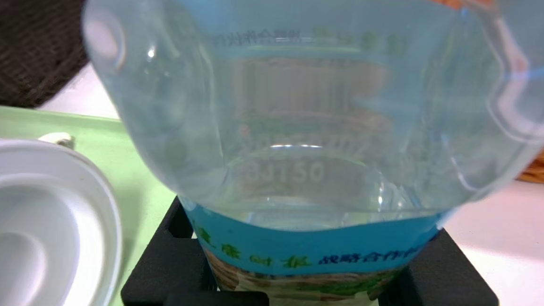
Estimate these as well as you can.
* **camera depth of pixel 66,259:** 0.125 meters
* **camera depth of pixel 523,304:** 0.140 meters
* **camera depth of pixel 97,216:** 0.130 meters
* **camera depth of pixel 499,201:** 0.176 meters
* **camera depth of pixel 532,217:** 0.168 meters
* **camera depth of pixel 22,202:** 0.102 meters
